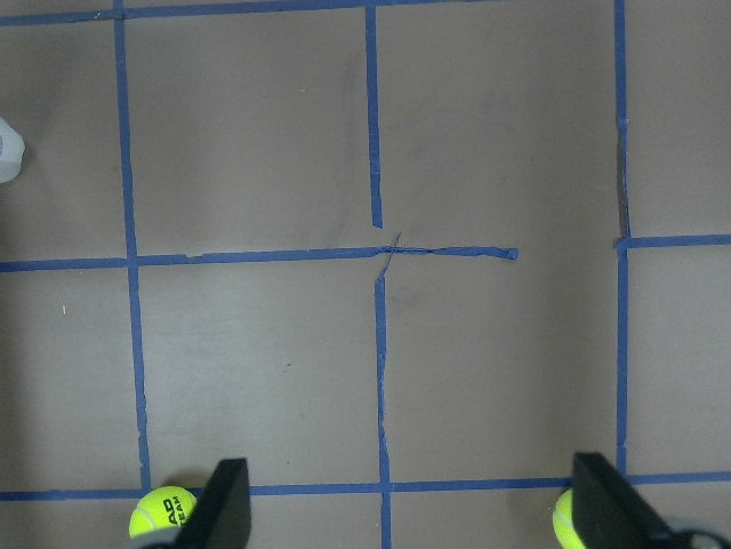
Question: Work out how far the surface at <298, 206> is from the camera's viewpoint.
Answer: 52.3 cm.

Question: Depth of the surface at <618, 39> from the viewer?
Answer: 50.6 cm.

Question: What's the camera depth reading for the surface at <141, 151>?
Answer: 52.1 cm.

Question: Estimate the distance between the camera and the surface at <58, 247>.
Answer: 52.8 cm.

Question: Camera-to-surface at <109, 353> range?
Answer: 53.5 cm.

